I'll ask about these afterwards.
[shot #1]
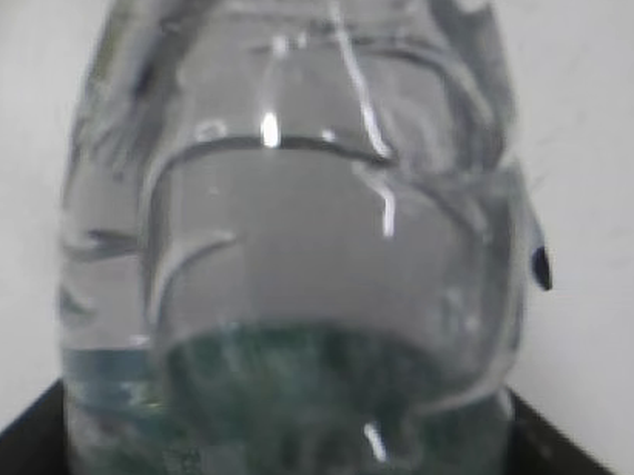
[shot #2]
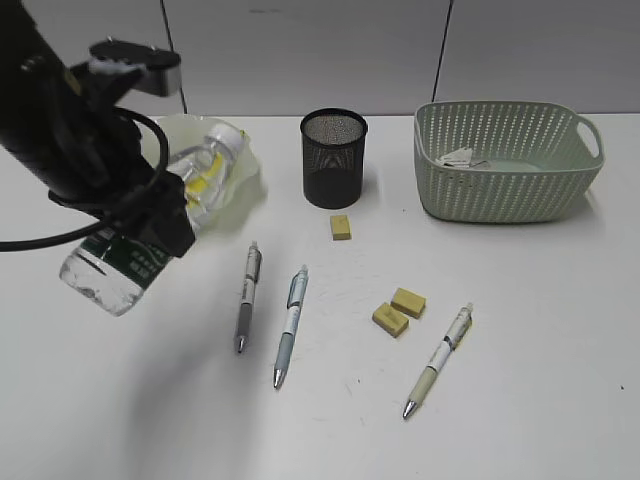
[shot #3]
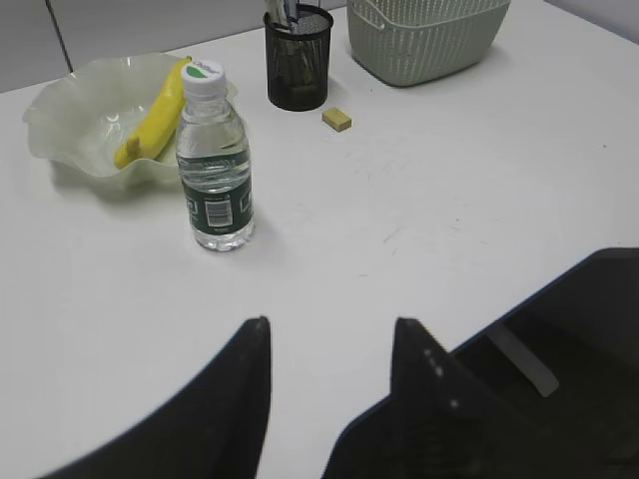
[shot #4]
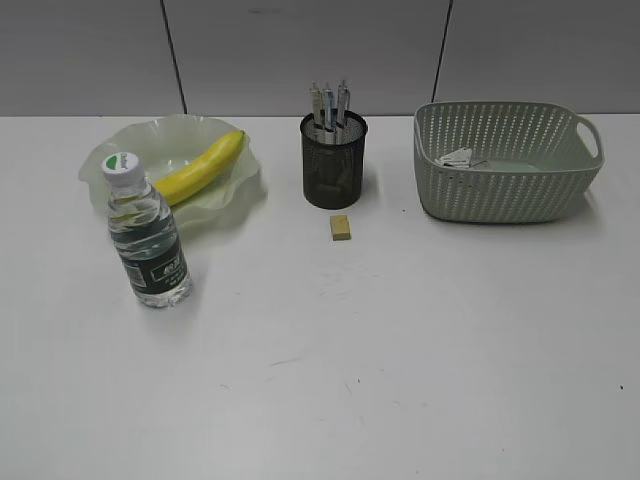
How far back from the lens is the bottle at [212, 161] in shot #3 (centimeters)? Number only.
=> 37.8
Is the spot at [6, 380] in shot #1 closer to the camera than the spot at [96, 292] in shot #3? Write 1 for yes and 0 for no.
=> 1
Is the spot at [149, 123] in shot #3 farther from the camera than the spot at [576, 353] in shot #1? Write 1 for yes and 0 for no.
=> 1
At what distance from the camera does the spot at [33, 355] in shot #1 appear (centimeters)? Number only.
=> 25.0
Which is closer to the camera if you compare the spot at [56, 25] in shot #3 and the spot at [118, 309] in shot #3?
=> spot at [118, 309] in shot #3
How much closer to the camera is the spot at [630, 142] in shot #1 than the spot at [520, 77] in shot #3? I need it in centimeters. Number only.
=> 42.3
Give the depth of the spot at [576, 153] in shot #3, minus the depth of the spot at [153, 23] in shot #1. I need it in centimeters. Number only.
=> 33.5
